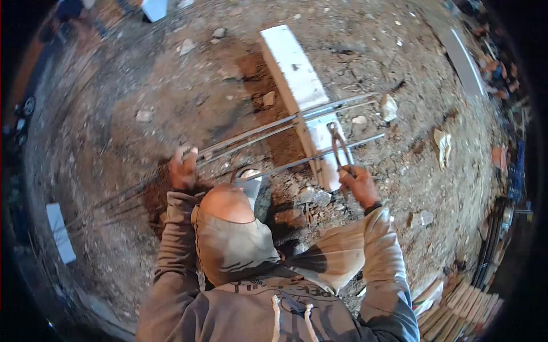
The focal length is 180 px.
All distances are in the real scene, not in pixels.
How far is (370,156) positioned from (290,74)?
0.51 meters

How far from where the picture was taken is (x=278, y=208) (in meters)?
0.70

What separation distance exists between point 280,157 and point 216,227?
1.620 ft

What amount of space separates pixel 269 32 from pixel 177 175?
0.55 metres

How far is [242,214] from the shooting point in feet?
0.89

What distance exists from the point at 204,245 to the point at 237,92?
63.6 centimetres

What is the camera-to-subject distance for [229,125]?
714 millimetres

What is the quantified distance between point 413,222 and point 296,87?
917 mm

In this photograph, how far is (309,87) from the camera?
0.49 metres

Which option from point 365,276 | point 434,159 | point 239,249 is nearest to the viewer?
point 239,249

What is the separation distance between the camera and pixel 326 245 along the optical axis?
49.6cm

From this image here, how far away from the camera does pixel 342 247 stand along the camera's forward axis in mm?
472

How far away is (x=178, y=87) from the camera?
2.357ft

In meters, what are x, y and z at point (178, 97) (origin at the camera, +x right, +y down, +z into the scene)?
(-0.433, -0.331, 0.716)

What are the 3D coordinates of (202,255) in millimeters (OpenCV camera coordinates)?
(-129, 171, 289)

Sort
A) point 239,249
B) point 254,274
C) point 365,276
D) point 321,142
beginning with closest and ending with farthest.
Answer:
point 239,249 < point 365,276 < point 254,274 < point 321,142

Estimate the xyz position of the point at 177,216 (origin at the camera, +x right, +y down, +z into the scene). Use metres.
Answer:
(-0.197, 0.107, 0.331)

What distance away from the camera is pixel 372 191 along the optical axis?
1.203 feet

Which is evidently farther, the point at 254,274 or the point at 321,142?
the point at 321,142

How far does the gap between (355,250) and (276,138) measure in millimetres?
509

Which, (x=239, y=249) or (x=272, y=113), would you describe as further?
(x=272, y=113)

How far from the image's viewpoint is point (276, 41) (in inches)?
19.14

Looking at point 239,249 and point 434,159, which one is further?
point 434,159
